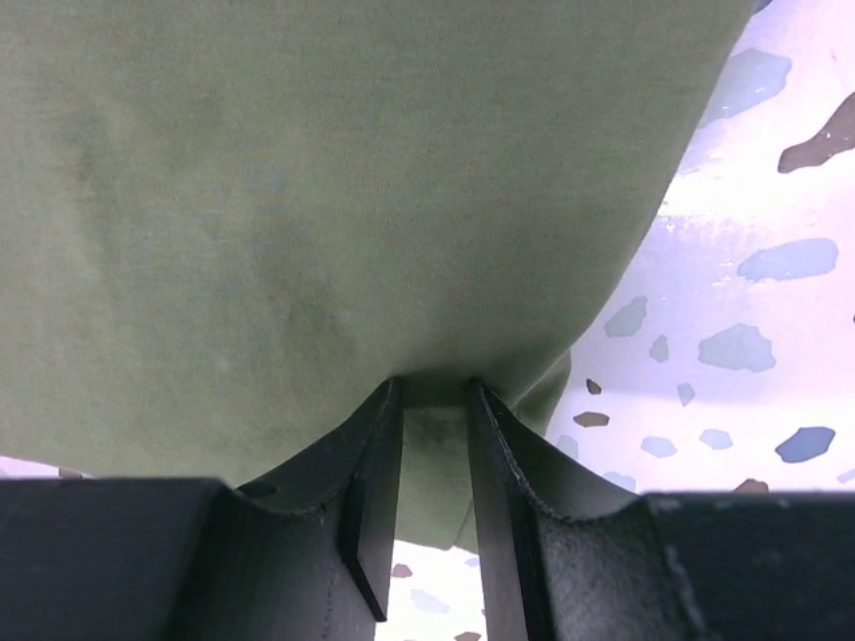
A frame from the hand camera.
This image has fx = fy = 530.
Measured sideways from the fingers, the position of the olive fabric at <334, 187> is 2.4 cm to the left.
Depth-wise, along the approach, the olive fabric at <334, 187> lies in front of the fingers by 2.6 cm.
